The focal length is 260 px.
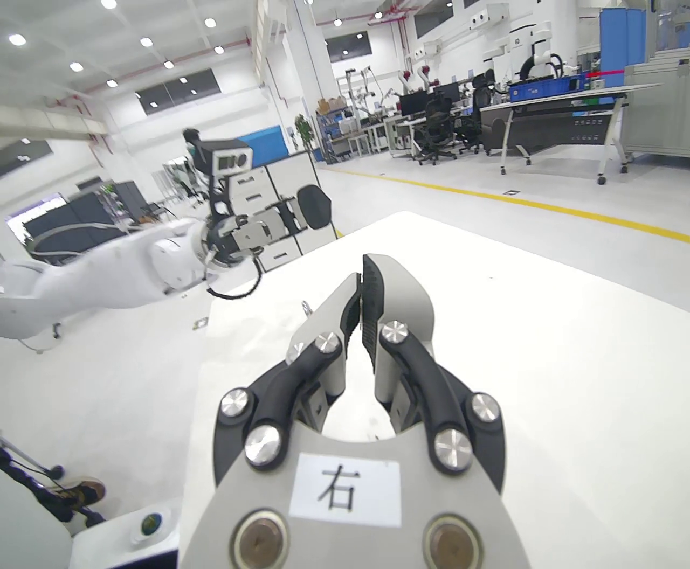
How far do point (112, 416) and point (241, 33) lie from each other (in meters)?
6.929

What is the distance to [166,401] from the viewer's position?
1.548 metres

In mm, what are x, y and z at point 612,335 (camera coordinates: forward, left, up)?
(268, -288, -65)

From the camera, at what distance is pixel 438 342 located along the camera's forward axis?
0.341m

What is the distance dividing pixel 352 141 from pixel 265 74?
8.054 ft

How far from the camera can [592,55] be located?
14.460 ft

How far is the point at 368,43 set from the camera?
583.1 cm

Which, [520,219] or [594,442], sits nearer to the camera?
[594,442]

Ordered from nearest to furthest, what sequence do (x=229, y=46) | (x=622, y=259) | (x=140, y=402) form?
(x=622, y=259)
(x=140, y=402)
(x=229, y=46)

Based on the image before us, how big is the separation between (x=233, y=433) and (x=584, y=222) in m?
2.349

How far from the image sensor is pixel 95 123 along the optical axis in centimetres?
488.0

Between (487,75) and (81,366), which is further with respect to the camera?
(487,75)

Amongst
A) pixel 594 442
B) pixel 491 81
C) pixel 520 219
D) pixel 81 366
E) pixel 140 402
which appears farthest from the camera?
pixel 491 81

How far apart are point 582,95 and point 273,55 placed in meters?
5.944

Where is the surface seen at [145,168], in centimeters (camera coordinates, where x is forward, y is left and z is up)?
(560.9, 470.8, 246.7)

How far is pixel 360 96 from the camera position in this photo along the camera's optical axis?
581.7cm

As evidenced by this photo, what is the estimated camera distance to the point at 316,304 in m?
0.514

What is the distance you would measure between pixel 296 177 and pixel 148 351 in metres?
2.011

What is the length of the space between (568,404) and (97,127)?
794.6cm

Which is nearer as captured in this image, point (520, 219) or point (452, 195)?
point (520, 219)

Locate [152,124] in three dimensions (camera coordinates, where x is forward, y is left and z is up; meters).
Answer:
(5.431, 4.456, 3.414)

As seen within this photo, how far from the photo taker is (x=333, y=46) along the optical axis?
568.1cm

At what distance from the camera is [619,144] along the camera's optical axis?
207.8cm
